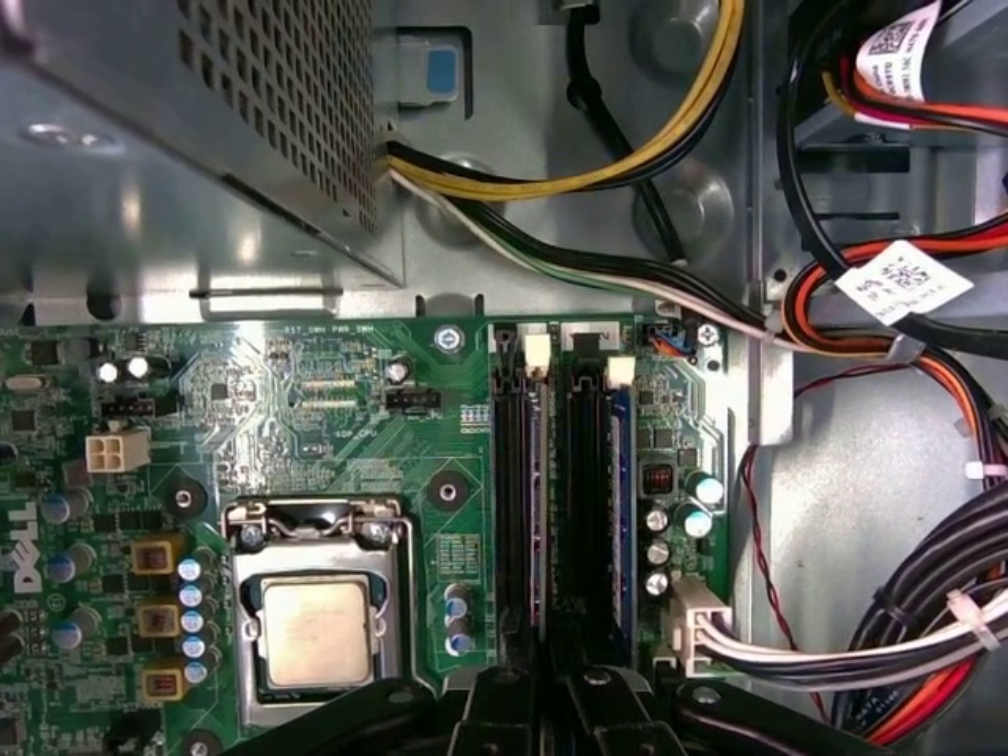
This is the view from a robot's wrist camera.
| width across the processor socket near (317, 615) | 31 mm. |
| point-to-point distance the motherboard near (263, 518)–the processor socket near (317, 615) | 31 mm. |
